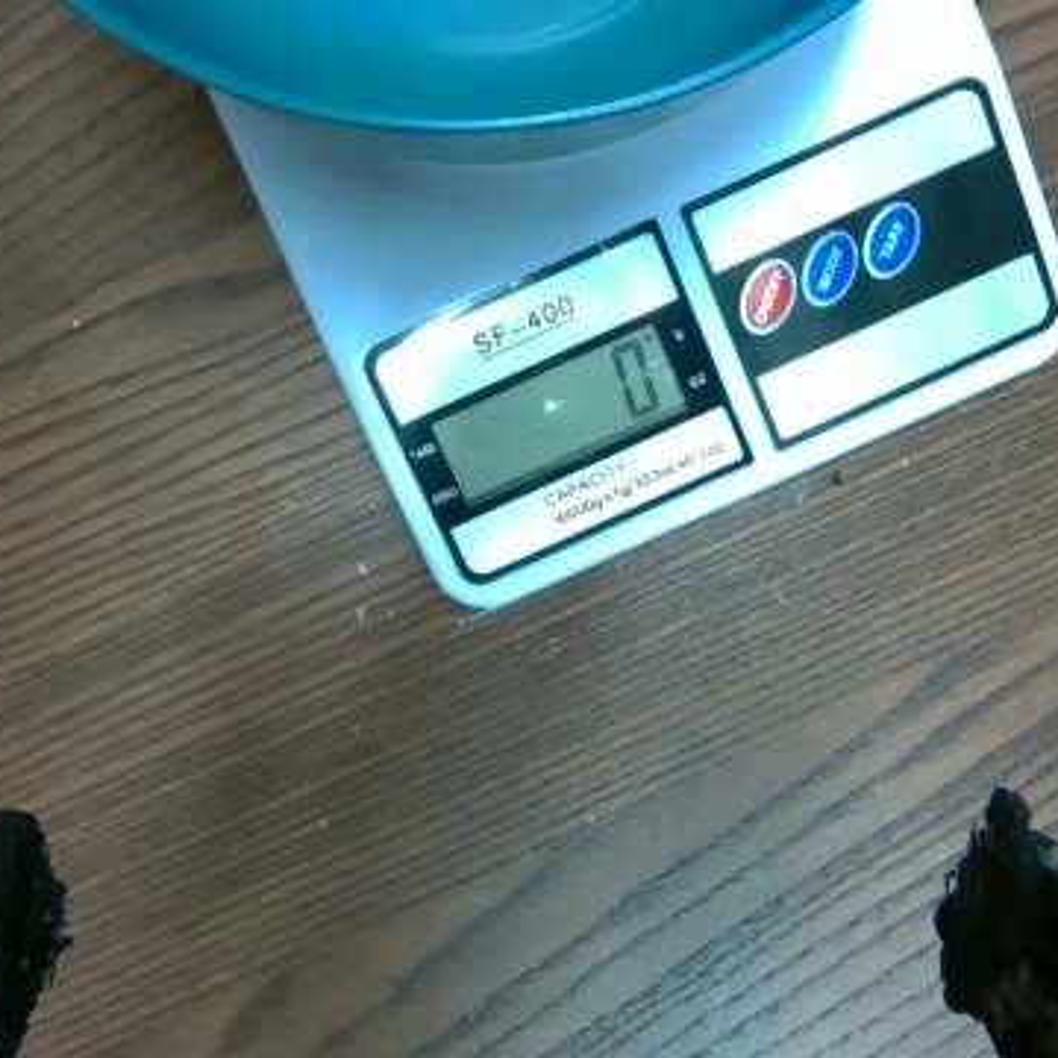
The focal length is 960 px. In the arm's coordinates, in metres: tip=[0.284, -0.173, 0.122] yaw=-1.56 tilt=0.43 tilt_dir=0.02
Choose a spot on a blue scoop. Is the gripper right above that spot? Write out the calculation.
Blue scoop: pixel (380, 63)
Going straight down, the gripper lands at: (522, 660)
Error right in the image ≈ -0.028 m
Error up in the image ≈ 0.121 m
Image right, in the arm's axes = (cos(yaw), sin(yaw)) = (cos(-1.56), sin(-1.56)) = (0.011, -1.000)
Image up, in the arm's axes = (-sin(yaw), cos(yaw)) = (1.000, 0.011)
Move = error right × image right + error up × image up = -0.028 × (0.011, -1.000) + 0.121 × (1.000, 0.011) = (0.121, 0.029) m
Goal = tip + move = (0.284, -0.173) + (0.121, 0.029) = (0.405, -0.144) m
Distance to move = √(0.121² + 0.029²) = 0.124 m
Lined up (within 0.02 m)? 0.124 ≥ 0.02, so no
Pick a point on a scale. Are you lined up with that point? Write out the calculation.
Scale: pixel (633, 321)
Going straight down, the gripper lands at: (522, 660)
Error right in the image ≈ 0.023 m
Error up in the image ≈ 0.075 m
Image right, in the arm's axes = (cos(yaw), sin(yaw)) = (cos(-1.56), sin(-1.56)) = (0.011, -1.000)
Image up, in the arm's axes = (-sin(yaw), cos(yaw)) = (1.000, 0.011)
Move = error right × image right + error up × image up = 0.023 × (0.011, -1.000) + 0.075 × (1.000, 0.011) = (0.075, -0.022) m
Goal = tip + move = (0.284, -0.173) + (0.075, -0.022) = (0.359, -0.195) m
Distance to move = √(0.075² + (-0.022)²) = 0.078 m
Lined up (within 0.02 m)? 0.078 ≥ 0.02, so no
